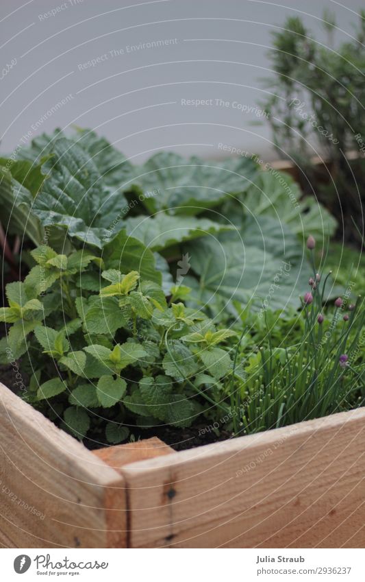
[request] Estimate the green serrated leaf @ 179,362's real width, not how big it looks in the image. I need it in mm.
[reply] My estimate is 49 mm.
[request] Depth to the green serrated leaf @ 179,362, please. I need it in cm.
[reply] Around 161.6 cm.
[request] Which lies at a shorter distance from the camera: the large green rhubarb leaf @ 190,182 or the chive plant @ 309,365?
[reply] Pretty sure it's the chive plant.
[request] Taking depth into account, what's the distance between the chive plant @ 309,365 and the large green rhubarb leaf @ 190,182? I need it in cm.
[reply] Just about 71.5 cm.
